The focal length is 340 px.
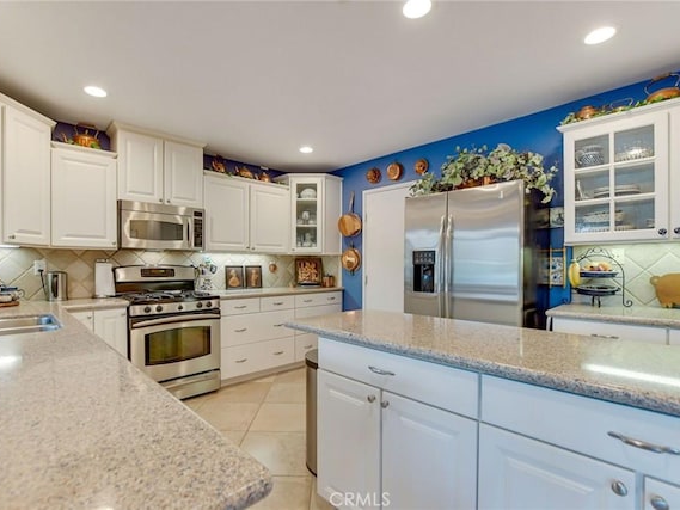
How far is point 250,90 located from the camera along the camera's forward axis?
7.70 ft

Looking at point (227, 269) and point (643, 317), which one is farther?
point (227, 269)

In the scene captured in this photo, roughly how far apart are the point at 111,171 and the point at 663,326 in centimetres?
397

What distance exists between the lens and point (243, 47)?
6.13 feet

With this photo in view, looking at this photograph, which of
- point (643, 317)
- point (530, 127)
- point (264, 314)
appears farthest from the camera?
point (264, 314)

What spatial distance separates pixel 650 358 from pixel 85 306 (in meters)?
3.12

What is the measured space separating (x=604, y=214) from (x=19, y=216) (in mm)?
4035

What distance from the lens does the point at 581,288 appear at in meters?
2.48

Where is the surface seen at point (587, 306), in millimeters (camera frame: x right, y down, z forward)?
(1761, 368, 2495)

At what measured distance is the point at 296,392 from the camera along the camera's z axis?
317 cm

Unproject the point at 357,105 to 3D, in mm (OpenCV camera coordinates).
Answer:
(133, -1151, 2618)

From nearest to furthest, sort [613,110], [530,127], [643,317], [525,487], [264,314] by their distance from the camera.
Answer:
[525,487]
[643,317]
[613,110]
[530,127]
[264,314]

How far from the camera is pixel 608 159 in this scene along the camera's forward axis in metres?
2.36

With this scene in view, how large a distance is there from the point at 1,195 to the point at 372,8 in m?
2.55

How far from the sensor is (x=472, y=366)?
107 cm

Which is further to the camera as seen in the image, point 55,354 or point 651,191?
point 651,191

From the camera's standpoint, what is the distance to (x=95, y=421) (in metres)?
0.61

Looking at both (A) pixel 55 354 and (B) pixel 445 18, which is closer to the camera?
(A) pixel 55 354

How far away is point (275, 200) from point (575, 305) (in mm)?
3087

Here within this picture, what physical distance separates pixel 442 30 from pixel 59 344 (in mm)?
2239

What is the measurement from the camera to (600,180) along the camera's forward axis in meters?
2.45

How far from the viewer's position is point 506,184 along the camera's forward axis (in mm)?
2439

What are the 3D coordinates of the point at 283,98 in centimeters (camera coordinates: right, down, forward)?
(-42, -115, 248)
